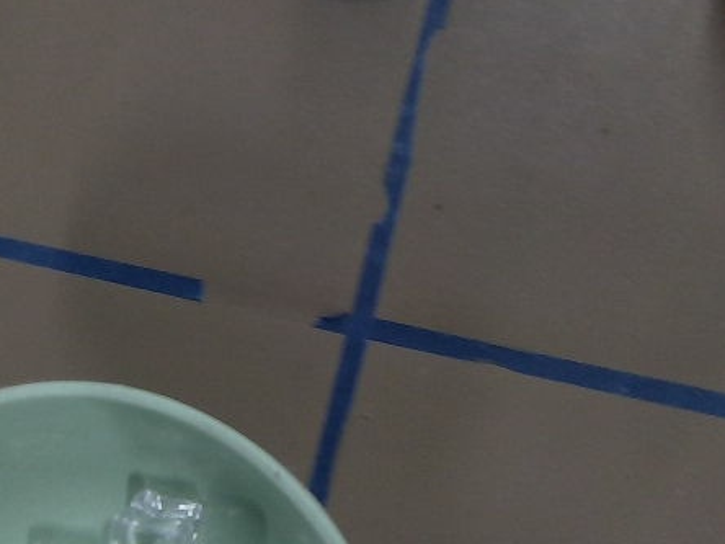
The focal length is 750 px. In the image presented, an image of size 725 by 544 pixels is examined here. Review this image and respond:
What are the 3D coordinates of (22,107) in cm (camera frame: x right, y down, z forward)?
(-15.7, -7.6, 34.5)

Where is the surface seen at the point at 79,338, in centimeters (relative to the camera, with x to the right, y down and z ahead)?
(-12.8, 3.0, 33.6)

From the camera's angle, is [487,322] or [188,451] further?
[487,322]

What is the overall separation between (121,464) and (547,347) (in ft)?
0.620

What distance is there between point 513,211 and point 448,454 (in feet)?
0.349

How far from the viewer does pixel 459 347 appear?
321 millimetres

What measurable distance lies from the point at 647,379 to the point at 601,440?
0.102 feet

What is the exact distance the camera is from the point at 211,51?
0.338 meters

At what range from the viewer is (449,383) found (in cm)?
32.0

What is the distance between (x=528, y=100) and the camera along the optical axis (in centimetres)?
32.4

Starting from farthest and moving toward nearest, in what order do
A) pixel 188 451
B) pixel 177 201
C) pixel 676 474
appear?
pixel 177 201 > pixel 676 474 > pixel 188 451

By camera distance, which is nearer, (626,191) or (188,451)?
(188,451)

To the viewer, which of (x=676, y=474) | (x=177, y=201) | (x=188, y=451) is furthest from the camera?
(x=177, y=201)

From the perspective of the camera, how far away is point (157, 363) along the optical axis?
33.2cm

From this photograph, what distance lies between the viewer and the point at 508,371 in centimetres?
31.8

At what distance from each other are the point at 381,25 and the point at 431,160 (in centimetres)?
6.3

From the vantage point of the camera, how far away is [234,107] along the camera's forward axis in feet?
1.101

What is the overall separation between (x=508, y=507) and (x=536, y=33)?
19.9cm

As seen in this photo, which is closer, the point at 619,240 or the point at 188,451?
the point at 188,451

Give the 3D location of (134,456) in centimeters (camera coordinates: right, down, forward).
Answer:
(-5.9, 4.8, 19.1)

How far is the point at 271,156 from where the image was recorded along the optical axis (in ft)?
1.092

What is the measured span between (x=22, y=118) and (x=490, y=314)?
230 mm

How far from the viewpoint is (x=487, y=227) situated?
322mm
